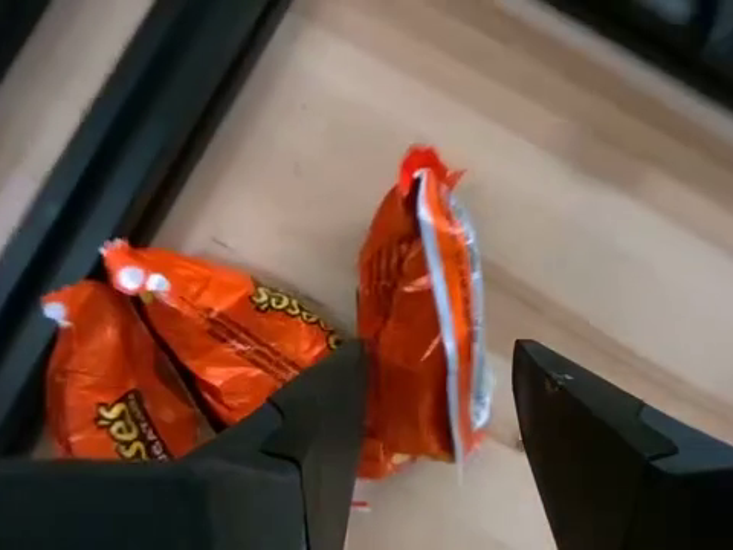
How much distance lies between the point at (269, 122) and the point at (523, 142), point to point?
a) 1.8 centimetres
b) 3.5 centimetres
c) 7.0 centimetres
c) 7.0 centimetres
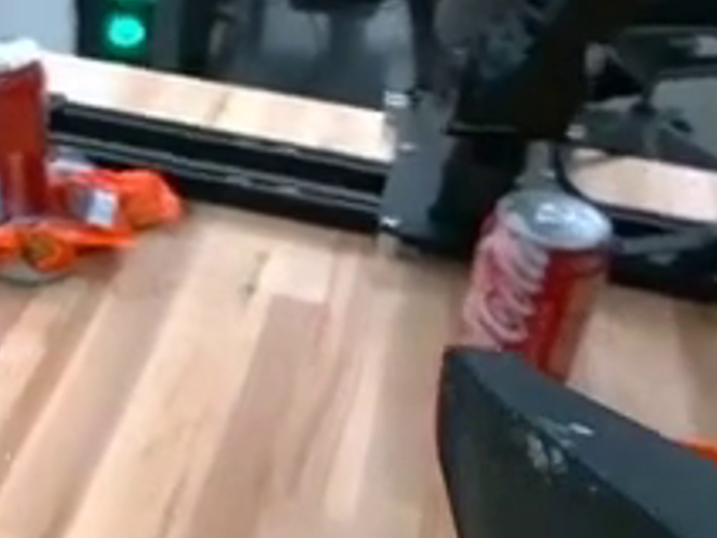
How much distance lies between the point at (109, 25) and the point at (695, 475), point to point?
a) 236.8 centimetres
b) 408.1 centimetres
a) 236.8 centimetres
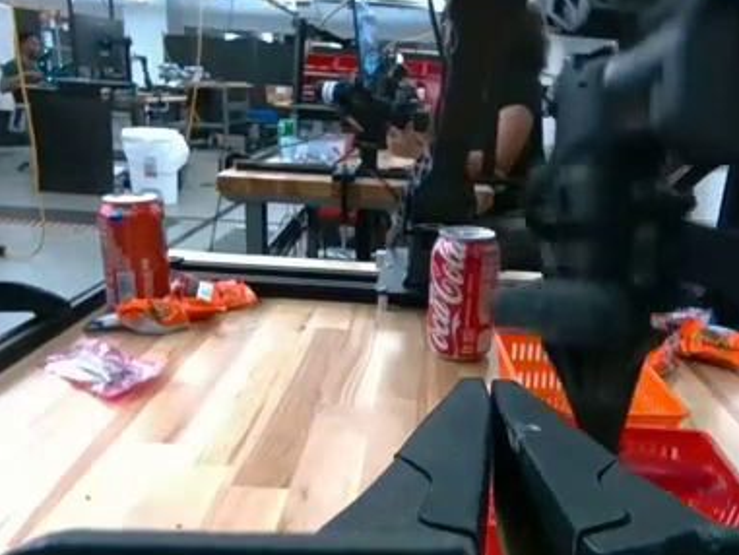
How much distance lies between the point at (452, 462) and the point at (317, 272), point to point?
a) 142.6 centimetres
b) 77.1 centimetres
b) 77.1 centimetres
